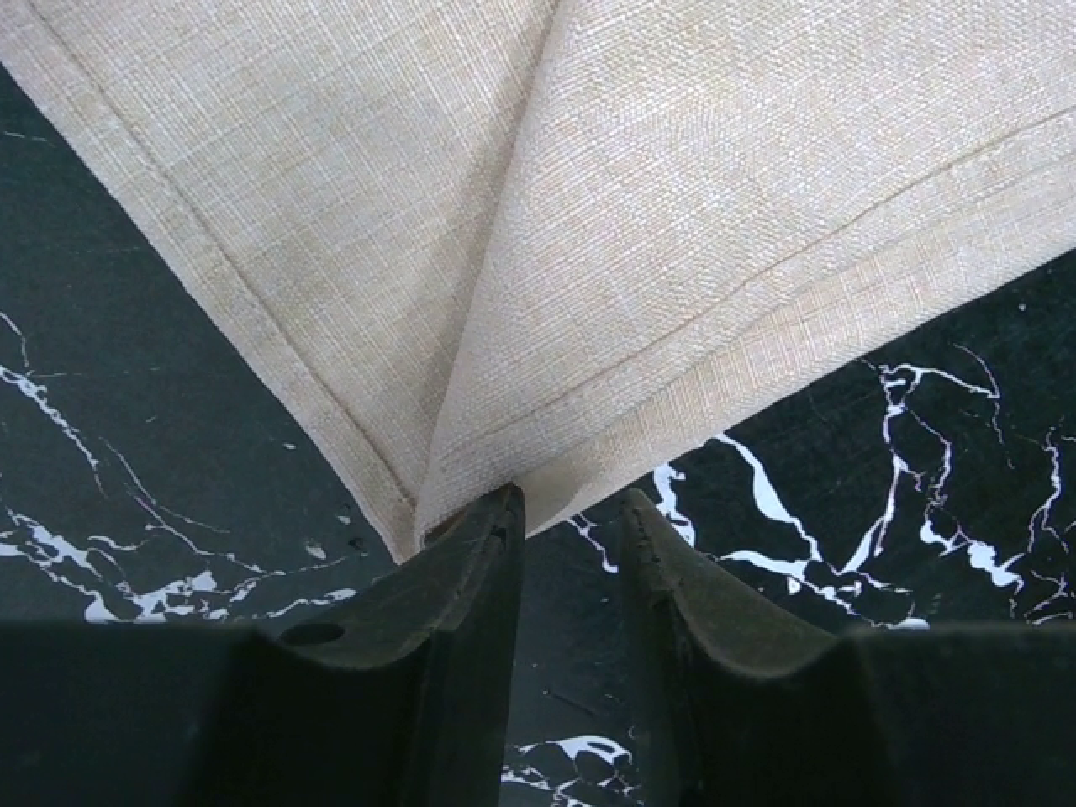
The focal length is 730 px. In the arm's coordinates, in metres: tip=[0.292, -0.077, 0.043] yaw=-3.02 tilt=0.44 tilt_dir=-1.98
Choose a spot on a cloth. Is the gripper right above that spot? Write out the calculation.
Cloth: at (540, 222)
Where the gripper would land: (551, 455)
Offset right in the picture ≈ 0.000 m
Offset up in the picture ≈ 0.051 m
Picture right, in the arm's axes = (cos(yaw), sin(yaw)) = (cos(-3.02), sin(-3.02)) = (-0.993, -0.121)
Picture up, in the arm's axes = (-sin(yaw), cos(yaw)) = (0.121, -0.993)
Move = offset right * picture right + offset up * picture up = 0.000 * (-0.993, -0.121) + 0.051 * (0.121, -0.993) = (0.006, -0.051) m
New position = tip + move = (0.292, -0.077) + (0.006, -0.051) = (0.298, -0.128) m
Length of the move = sqrt(0.006^2 + (-0.051)^2) = 0.051 m
Lined up (within 0.02 m)? 0.051 >= 0.02, so no
